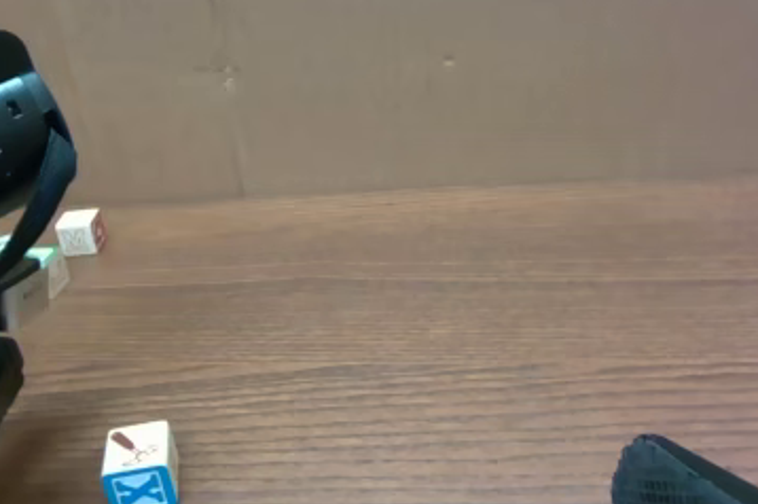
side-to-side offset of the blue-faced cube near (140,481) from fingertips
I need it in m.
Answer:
left: 0.069 m
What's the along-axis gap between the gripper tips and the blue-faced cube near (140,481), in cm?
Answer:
16.4 cm
